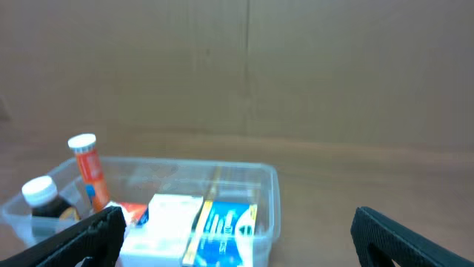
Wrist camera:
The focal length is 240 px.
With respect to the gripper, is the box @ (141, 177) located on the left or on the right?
Left
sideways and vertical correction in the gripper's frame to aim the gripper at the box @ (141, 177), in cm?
Left 14.7 centimeters / down 14.7 centimeters
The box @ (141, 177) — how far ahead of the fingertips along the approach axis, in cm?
Approximately 23.7 centimeters
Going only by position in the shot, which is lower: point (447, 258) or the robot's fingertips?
Point (447, 258)
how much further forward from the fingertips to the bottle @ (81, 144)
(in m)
Approximately 0.217 meters
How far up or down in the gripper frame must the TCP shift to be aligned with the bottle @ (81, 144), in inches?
Down 3.1 inches
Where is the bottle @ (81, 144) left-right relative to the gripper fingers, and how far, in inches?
Left 8.3 inches
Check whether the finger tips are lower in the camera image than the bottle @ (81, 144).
Yes
